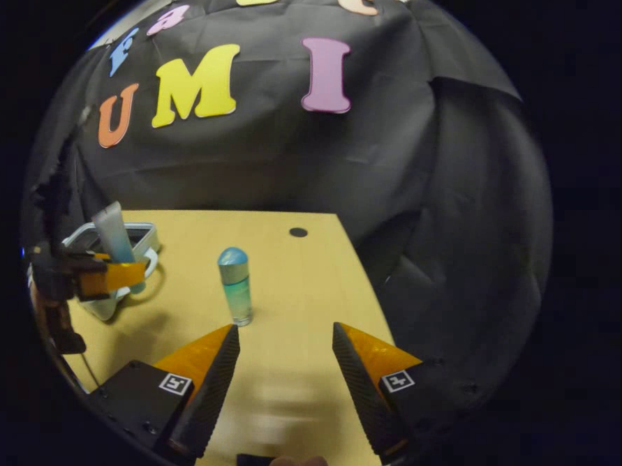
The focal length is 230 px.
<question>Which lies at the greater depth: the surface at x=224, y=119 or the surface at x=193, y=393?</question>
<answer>The surface at x=224, y=119.</answer>
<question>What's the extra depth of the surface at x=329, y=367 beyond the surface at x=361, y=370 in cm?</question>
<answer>Roughly 20 centimeters.</answer>
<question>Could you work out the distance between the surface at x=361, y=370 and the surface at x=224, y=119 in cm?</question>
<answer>Roughly 81 centimeters.</answer>
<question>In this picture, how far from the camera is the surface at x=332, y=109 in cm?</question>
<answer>Roughly 67 centimeters.</answer>
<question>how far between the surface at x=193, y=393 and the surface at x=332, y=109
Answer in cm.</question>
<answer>Roughly 82 centimeters.</answer>
